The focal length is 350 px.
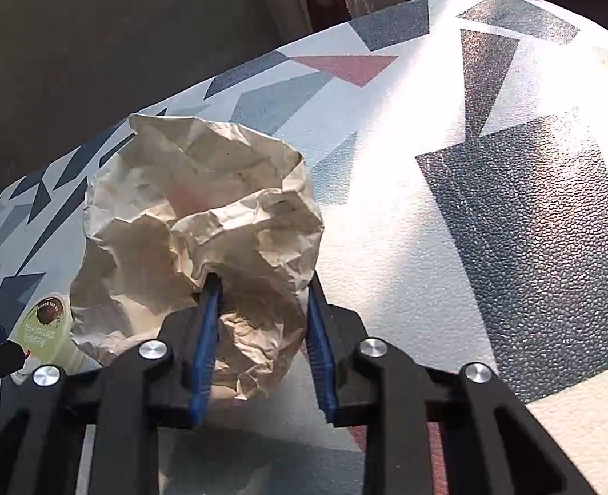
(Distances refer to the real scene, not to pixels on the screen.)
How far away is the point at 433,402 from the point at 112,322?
0.382ft

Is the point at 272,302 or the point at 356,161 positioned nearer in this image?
the point at 272,302

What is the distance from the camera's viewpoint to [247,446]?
12.8 centimetres

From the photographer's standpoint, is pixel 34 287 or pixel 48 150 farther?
pixel 48 150

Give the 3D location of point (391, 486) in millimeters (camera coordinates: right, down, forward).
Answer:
(15, 40, 47)

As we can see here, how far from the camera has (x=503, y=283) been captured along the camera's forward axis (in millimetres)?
128

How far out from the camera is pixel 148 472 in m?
0.047

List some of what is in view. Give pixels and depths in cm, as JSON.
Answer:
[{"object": "grey wall panel", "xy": [90, 19], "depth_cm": 73.0}, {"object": "crumpled beige paper wrapper", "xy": [204, 220], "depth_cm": 10.5}]

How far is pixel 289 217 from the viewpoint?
0.106m

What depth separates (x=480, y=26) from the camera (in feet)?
0.797

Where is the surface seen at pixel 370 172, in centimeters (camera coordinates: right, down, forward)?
(3.8, -4.2, 19.4)

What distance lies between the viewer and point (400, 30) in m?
0.289

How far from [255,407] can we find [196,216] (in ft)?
0.282

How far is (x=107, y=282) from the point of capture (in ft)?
0.415

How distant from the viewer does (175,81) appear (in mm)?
992

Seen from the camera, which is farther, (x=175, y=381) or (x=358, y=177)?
(x=358, y=177)

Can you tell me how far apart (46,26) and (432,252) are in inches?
45.25

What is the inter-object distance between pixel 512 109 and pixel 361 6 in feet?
2.006
